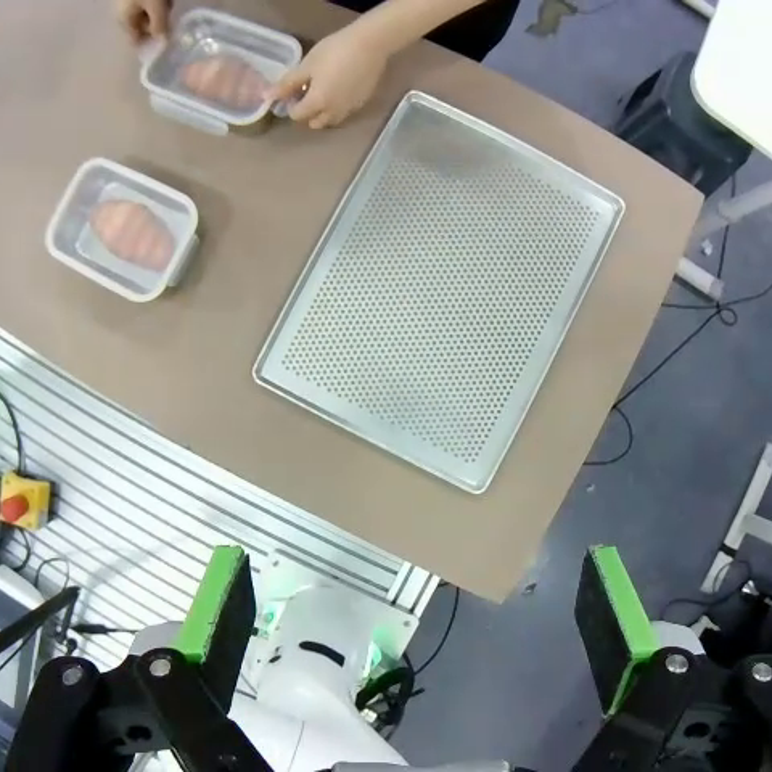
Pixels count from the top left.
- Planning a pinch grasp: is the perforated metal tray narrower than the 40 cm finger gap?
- yes
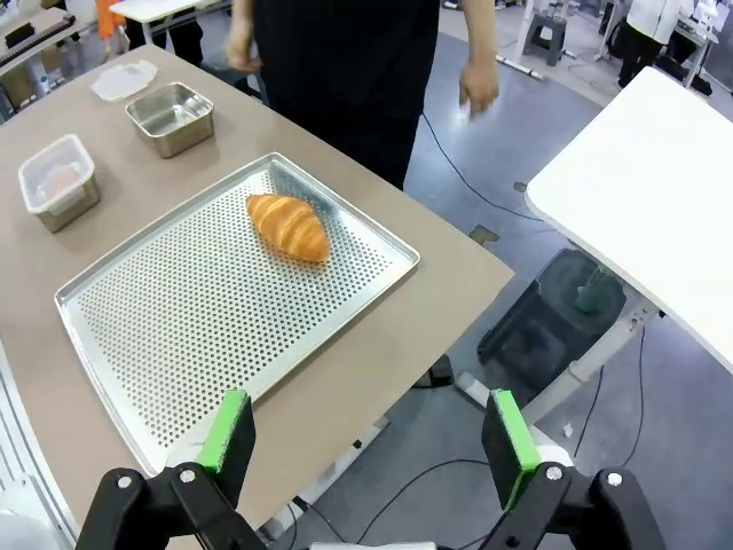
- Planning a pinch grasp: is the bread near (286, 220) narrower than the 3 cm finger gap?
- no
